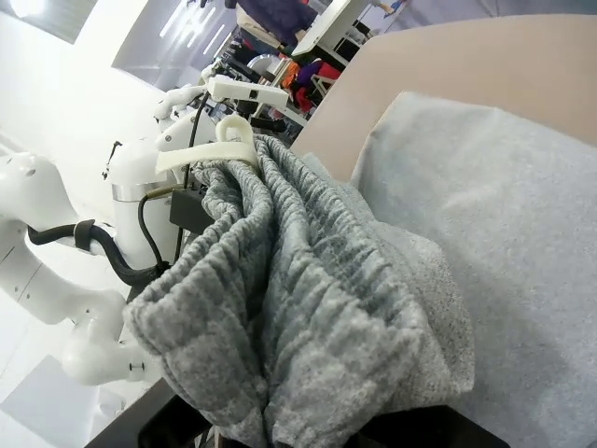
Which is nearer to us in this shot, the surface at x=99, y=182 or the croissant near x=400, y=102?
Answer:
I don't see a croissant.
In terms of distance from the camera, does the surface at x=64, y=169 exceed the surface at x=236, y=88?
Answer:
yes
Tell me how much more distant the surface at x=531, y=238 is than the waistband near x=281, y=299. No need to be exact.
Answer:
about 54 millimeters
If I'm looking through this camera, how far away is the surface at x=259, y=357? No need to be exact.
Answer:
about 99 millimeters
